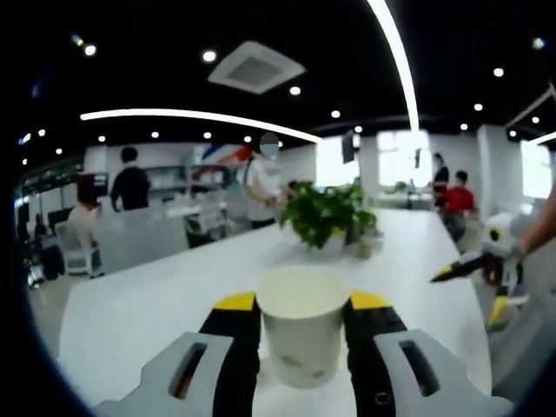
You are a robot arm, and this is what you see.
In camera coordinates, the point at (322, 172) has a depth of 5.88 m.
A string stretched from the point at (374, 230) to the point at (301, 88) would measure 3.50 m.
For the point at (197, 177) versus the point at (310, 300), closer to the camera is the point at (310, 300).
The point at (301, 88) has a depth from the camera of 3.09 m.
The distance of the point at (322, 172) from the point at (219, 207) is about 3.96 m.
